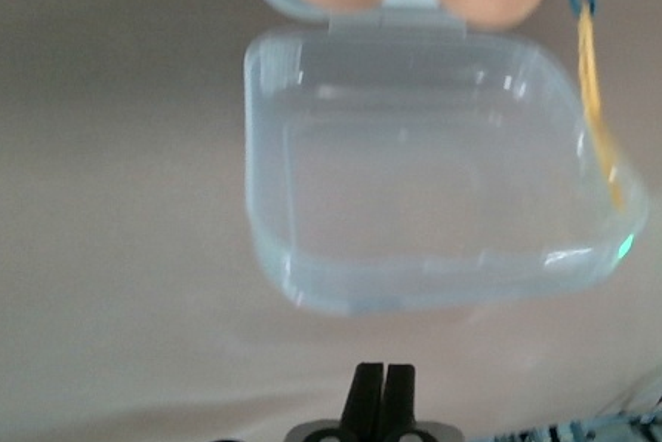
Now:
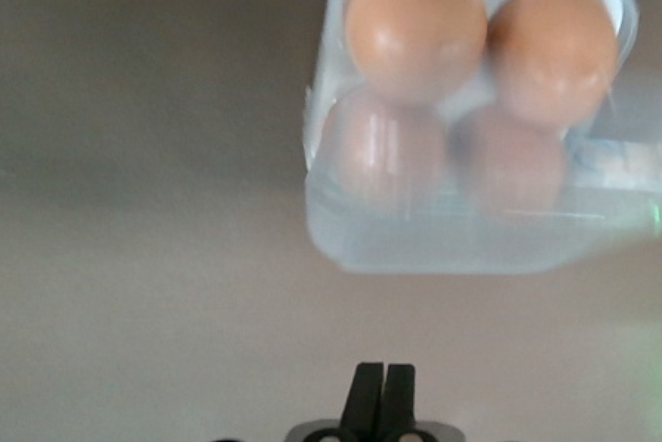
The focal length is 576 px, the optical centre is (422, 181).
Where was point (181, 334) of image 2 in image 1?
[163, 216]
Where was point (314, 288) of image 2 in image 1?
hidden
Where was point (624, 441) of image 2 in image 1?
[656, 329]
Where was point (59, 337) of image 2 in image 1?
[35, 222]
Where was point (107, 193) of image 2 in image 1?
[38, 43]
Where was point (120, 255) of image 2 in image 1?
[74, 122]
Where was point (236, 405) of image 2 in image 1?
[239, 295]
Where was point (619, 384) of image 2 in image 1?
[647, 266]
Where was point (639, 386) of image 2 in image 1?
out of view
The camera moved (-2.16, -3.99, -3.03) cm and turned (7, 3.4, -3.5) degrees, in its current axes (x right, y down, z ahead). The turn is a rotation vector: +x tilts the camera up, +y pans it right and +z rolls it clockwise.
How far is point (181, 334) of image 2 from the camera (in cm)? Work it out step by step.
Match in image 1: (163, 216)
Lens distortion: small
With the camera's turn undone = (163, 216) rotated by (-7, -3.4, 3.5) degrees = (113, 272)
Parallax in x = 113 - 181 = -68 px
Pixels from centre = 113 - 422 = -309 px
Depth = (focal length * move right - pixels from centre * move ahead) / parallax = (576 * (-2.16) - (-309) * (-3.03)) / (-68) = (-1244.16 - 936.27) / (-68) = -2180.43 / (-68) = 32.1 cm
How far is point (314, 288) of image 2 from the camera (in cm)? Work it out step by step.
Match in image 1: hidden, so can't triangulate
Depth by eye ~ 31.6 cm
